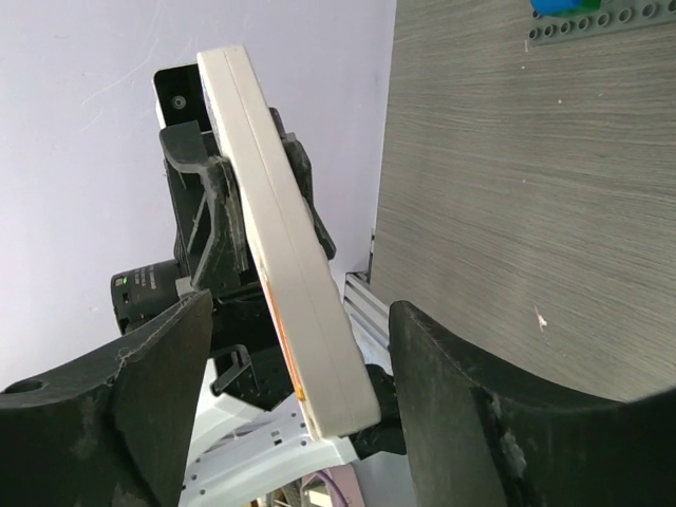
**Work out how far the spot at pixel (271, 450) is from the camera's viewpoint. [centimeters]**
Roughly 44.4 cm

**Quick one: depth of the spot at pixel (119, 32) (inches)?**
Roughly 21.3 in

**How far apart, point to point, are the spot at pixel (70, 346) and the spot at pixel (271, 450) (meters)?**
Roughly 0.382 m

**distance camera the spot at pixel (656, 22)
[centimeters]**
Roughly 31.3 cm

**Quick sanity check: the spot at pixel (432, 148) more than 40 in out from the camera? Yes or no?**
No

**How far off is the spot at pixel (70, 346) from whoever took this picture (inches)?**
Roughly 25.1 in

